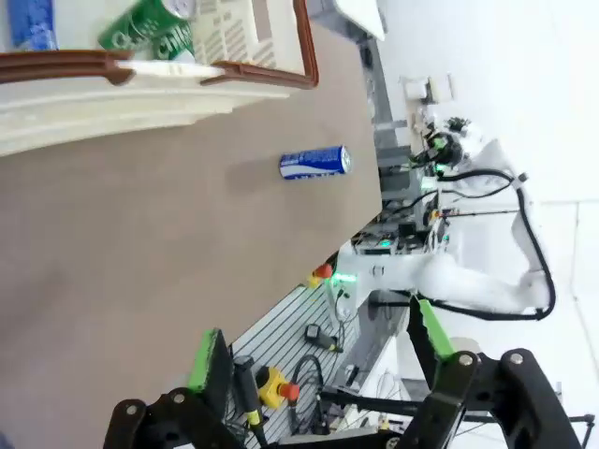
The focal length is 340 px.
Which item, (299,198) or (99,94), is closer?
(99,94)

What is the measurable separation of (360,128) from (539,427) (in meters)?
1.033

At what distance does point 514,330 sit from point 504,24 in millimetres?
3856

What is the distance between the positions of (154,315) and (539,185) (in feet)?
15.416

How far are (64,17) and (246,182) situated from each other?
38.0cm

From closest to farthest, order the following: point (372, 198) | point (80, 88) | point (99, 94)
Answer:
1. point (80, 88)
2. point (99, 94)
3. point (372, 198)

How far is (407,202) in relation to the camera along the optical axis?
269.2cm

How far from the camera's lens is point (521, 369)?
8.8cm

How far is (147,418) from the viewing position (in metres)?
0.094

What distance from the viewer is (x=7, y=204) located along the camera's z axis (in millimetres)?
239

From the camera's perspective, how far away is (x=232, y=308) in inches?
20.48

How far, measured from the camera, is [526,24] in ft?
9.908

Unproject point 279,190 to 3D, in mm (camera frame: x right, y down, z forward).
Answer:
(-38, -76, 634)

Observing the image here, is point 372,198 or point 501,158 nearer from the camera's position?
point 501,158

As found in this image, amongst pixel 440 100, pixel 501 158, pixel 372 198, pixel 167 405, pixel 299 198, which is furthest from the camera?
pixel 440 100

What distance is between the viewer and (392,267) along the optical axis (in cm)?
103.1

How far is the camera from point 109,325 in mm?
337

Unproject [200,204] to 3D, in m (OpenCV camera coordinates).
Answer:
(-0.140, -0.038, 0.467)

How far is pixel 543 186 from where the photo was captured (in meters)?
3.614

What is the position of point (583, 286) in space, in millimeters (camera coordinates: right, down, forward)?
(4083, 802, 3605)

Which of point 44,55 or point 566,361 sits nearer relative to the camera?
point 44,55

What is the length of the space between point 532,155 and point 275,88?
14.843 feet

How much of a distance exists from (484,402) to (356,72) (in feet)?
3.554
